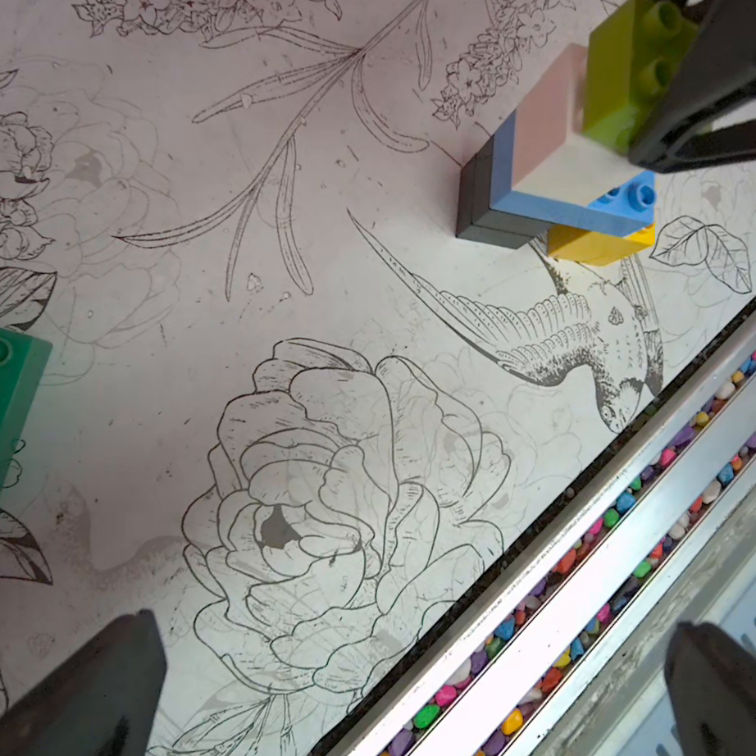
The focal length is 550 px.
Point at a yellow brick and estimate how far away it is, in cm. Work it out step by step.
Pixel: (573, 243)
Edges: (548, 244), (652, 245)
Size in the image = √((652 - 548)² + (245 - 244)²) = 104 px
Actual size ≈ 4.5 cm
Depth = focal length × actual size / size in the image = 550 × 4.5 / 104 = 23.8 cm
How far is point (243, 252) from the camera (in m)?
0.230
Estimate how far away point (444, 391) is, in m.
0.247
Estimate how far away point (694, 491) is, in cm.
27.5
